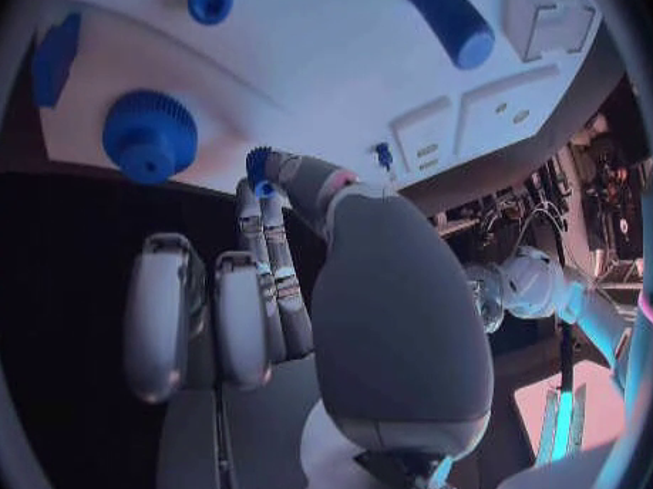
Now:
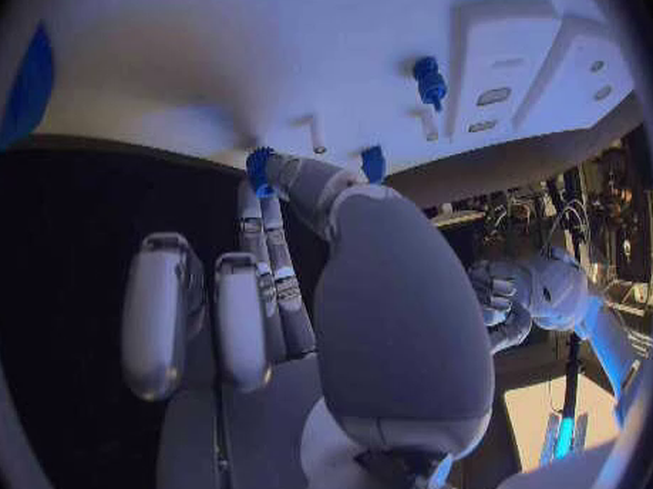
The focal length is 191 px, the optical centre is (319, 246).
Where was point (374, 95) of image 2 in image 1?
[356, 162]
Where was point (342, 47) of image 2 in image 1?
[337, 148]
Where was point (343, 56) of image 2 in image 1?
[338, 150]
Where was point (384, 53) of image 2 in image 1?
[358, 146]
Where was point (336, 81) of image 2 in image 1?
[335, 160]
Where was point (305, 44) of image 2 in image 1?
[320, 149]
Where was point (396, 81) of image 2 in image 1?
[366, 154]
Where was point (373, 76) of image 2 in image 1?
[354, 155]
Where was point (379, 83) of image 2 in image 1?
[357, 157]
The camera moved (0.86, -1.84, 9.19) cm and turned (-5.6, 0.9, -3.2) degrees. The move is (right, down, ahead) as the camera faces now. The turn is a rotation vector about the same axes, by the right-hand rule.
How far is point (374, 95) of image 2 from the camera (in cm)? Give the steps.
In image 1: (356, 162)
Lens distortion: too large to triangulate
Estimated depth ≈ 9.4 cm
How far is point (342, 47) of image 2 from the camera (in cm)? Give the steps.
In image 1: (337, 148)
Lens distortion: too large to triangulate
Estimated depth ≈ 6.3 cm
